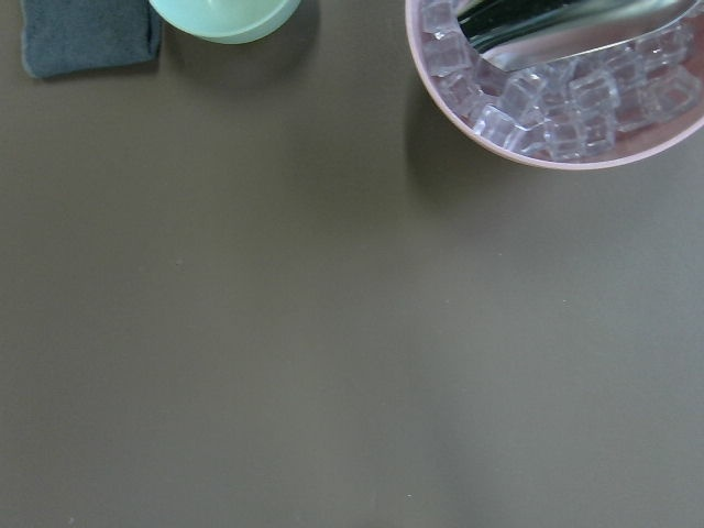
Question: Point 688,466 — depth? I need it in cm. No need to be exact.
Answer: Point 688,466 sits about 37 centimeters away.

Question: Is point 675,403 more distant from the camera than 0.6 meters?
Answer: No

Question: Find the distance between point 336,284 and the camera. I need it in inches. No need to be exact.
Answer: Looks like 16 inches.

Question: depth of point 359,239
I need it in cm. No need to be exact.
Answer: About 40 centimeters from the camera.

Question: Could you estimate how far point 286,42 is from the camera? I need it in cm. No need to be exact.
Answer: 41 centimeters from the camera.

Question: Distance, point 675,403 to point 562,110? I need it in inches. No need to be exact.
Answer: It's about 9 inches.

